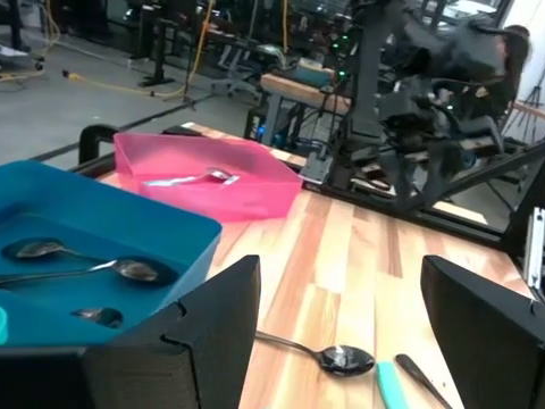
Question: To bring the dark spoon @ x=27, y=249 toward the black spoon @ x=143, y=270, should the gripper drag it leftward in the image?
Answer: no

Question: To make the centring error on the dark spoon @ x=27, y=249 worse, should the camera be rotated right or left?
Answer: right

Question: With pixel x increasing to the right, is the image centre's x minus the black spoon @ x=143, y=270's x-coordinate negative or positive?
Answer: positive

